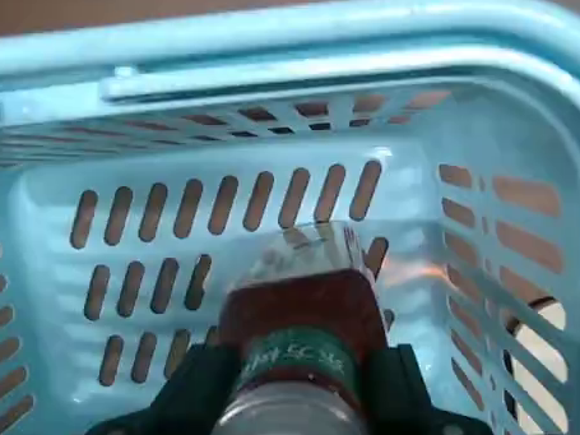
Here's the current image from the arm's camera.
Q: Along the camera's optical axis, how much farther is the point at column 47, row 257 than the point at column 198, row 123? [cm] Number only.
A: 13.8
Q: Along the camera's optical axis, how much farther is the point at column 58, row 176 than the point at column 326, row 29? [cm] Number only.
A: 19.6
Q: Along the camera's optical axis, how much farther is the point at column 406, row 116 than the point at column 525, row 200? [cm] Number only.
A: 7.1
Q: The point at column 471, row 47 — depth? [cm] Number only.
A: 11.3
